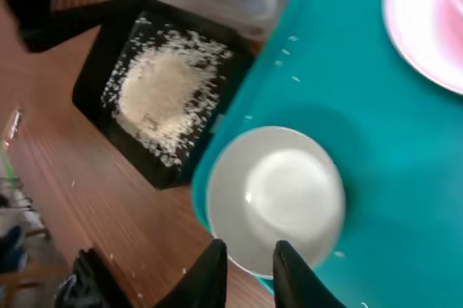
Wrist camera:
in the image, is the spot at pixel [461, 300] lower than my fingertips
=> yes
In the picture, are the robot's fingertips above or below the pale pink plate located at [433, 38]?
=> below
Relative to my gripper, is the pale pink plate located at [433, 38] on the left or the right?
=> right
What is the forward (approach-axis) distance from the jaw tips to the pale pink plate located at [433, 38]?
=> approx. 16.0 centimetres
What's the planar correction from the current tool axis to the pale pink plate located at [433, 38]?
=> 14.2 centimetres right, then 6.3 centimetres up
